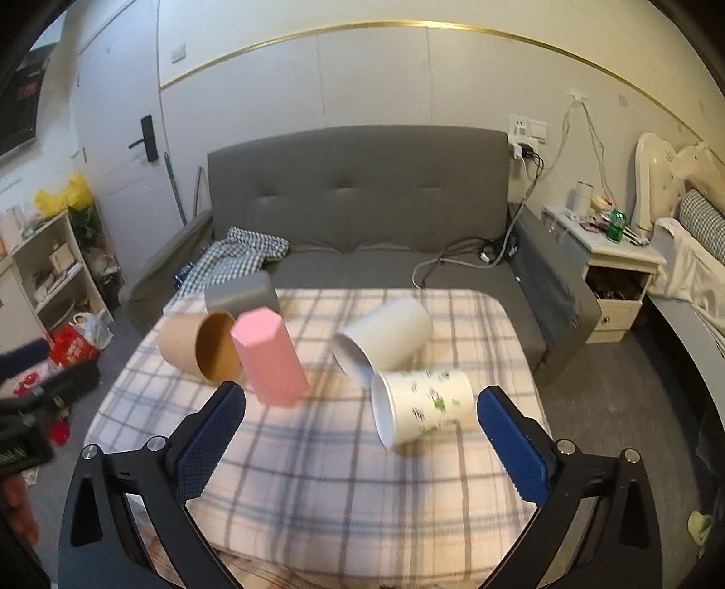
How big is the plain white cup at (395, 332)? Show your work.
Physical size ≈ 11.6 cm
Edge pixels: (340, 367), (427, 313)
Size in pixels = √((427 − 340)² + (367 − 313)²) = 102 px
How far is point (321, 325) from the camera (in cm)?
38.5
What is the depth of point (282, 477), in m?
0.21
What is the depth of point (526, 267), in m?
0.75
